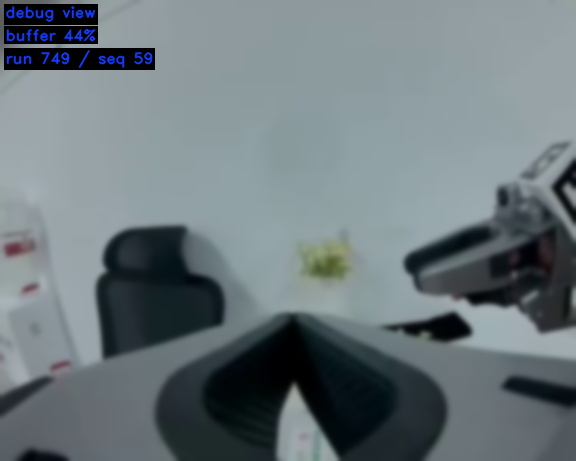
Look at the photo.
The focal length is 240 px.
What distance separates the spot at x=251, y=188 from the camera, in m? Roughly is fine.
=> 0.73
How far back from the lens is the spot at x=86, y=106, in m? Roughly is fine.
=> 0.78
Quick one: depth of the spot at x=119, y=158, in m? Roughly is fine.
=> 0.79
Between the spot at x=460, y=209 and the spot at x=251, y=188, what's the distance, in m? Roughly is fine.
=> 0.66
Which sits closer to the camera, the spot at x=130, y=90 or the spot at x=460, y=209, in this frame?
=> spot at x=460, y=209
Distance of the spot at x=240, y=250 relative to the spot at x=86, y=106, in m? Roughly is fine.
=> 0.95
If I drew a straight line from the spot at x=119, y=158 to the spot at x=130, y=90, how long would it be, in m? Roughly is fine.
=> 0.27
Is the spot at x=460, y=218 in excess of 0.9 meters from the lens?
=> no
